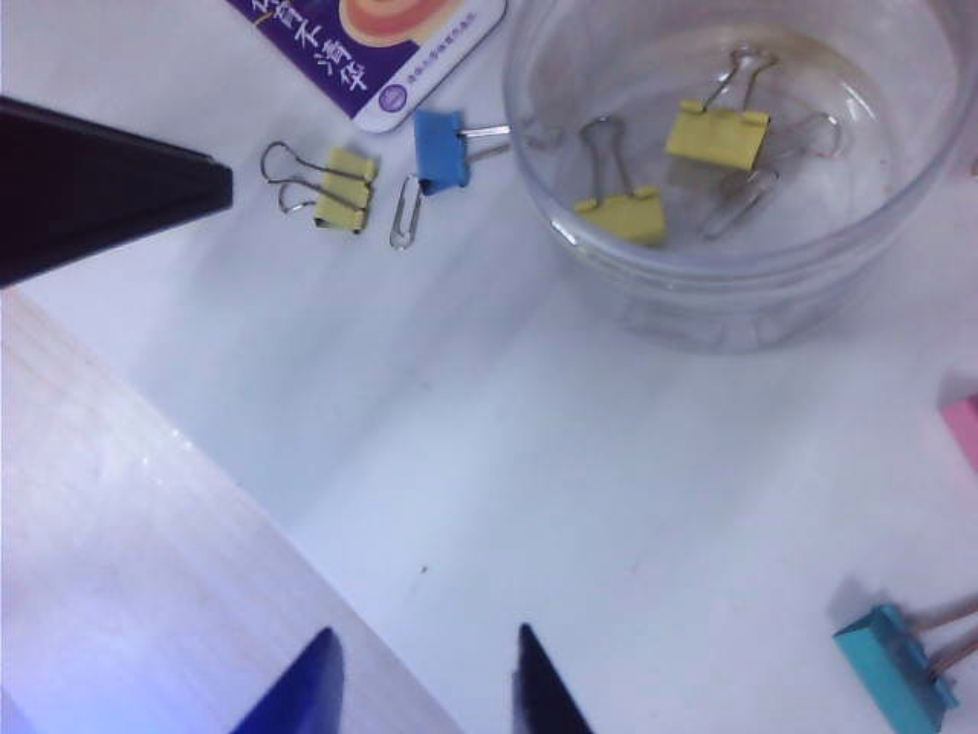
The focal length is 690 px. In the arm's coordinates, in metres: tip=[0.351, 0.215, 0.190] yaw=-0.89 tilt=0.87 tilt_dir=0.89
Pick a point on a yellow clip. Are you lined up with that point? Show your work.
Yellow clip: pixel (722, 136)
Going straight down, the gripper lands at: (558, 605)
Error right in the picture: about 0.051 m
Error up in the picture: about 0.128 m
Picture right, in the arm's axes = (cos(yaw), sin(yaw)) = (cos(-0.89), sin(-0.89)) = (0.629, -0.777)
Picture up, in the arm's axes = (-sin(yaw), cos(yaw)) = (0.777, 0.629)
Move = error right * picture right + error up * picture up = 0.051 * (0.629, -0.777) + 0.128 * (0.777, 0.629) = (0.132, 0.041) m
Goal = tip + move = (0.351, 0.215) + (0.132, 0.041) = (0.483, 0.256) m
Distance to move = sqrt(0.132^2 + 0.041^2) = 0.138 m
Lined up (within 0.02 m)? 0.138 >= 0.02, so no
